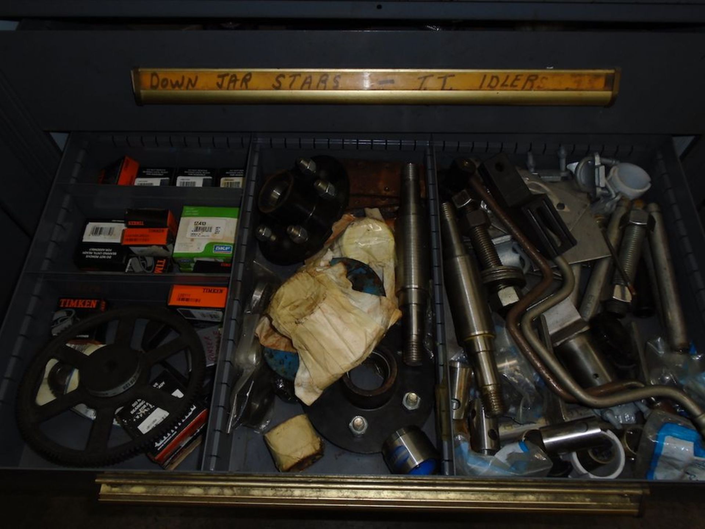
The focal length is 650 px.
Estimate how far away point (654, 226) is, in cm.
77.4
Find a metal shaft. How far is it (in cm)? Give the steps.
Position in the image: (470, 312)
Edges: (443, 204), (495, 415)
Apparent span = √((495 − 443)² + (415 − 204)²) = 217 px
Physical span ≈ 24.5 cm
Depth = focal length × physical span / apparent span = 650 × 24.5 / 217 = 73.4 cm
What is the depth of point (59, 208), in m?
0.796
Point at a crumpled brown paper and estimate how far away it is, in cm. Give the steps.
Position in the image: (329, 324)
Edges: (311, 403), (337, 264)
Apparent span = √((337 − 311)² + (403 − 264)²) = 141 px
Physical span ≈ 15.7 cm
Depth = focal length × physical span / apparent span = 650 × 15.7 / 141 = 72.4 cm
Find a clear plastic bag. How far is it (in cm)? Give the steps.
Position in the image: (517, 378)
Edges: (495, 316), (531, 420)
Apparent span = √((531 − 495)² + (420 − 316)²) = 110 px
Physical span ≈ 12.8 cm
Depth = focal length × physical span / apparent span = 650 × 12.8 / 110 = 75.6 cm
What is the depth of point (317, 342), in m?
0.707
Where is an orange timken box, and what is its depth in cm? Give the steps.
Position in the image: (199, 302)
Edges: (169, 298), (225, 305)
Apparent span = √((225 − 169)² + (305 − 298)²) = 56 px
Physical span ≈ 6.6 cm
Depth = focal length × physical span / apparent span = 650 × 6.6 / 56 = 76.6 cm
